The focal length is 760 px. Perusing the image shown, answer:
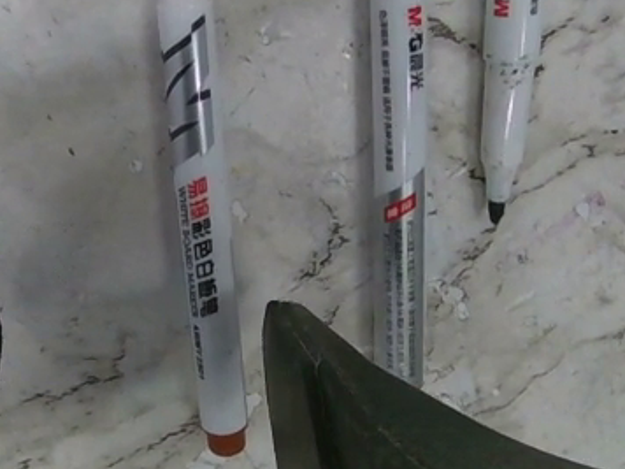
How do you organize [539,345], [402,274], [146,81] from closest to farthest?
1. [146,81]
2. [402,274]
3. [539,345]

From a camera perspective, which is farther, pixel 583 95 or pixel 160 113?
pixel 583 95

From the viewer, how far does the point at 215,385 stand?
163 mm

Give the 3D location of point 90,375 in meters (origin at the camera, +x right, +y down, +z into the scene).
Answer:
(-0.050, 0.032, 0.165)

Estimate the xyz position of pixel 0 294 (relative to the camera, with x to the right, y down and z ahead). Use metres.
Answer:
(-0.065, 0.013, 0.152)

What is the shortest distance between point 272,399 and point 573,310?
0.085m

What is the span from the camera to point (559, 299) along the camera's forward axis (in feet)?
0.618

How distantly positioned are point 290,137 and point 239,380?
5.4 cm

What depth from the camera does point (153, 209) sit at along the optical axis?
15.3 centimetres

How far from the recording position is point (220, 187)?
5.71 inches

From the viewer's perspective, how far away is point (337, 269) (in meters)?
0.170

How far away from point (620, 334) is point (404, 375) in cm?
5.9

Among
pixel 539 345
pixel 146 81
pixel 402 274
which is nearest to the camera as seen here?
pixel 146 81

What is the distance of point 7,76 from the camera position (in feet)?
0.440

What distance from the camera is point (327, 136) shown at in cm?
15.6

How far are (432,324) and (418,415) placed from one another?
9.1 cm

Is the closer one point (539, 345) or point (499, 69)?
point (499, 69)

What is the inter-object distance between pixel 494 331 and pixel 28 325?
4.19 inches

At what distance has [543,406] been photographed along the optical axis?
0.661 ft

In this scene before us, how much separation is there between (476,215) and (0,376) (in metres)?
0.110

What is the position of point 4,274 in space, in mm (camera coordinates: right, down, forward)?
(-64, 8, 150)

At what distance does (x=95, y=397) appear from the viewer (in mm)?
168

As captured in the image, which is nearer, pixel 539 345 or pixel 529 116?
pixel 529 116
